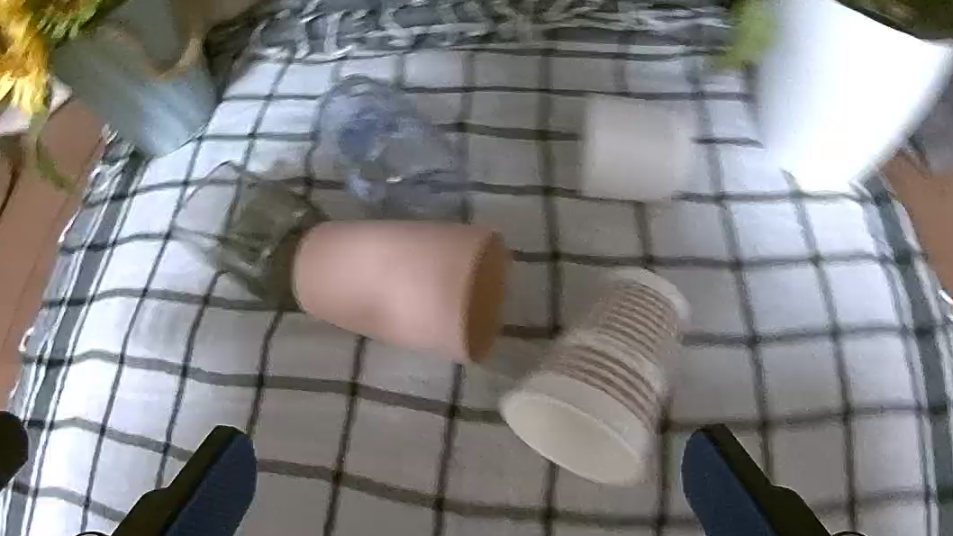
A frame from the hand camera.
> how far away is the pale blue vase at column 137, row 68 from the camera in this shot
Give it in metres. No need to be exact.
0.36 m
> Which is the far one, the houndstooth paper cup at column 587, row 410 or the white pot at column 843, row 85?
The white pot
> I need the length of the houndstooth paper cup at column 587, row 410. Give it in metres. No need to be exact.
0.11 m
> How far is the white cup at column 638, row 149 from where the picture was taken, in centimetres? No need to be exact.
31 cm
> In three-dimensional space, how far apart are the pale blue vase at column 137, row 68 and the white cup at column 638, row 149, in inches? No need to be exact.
15 in
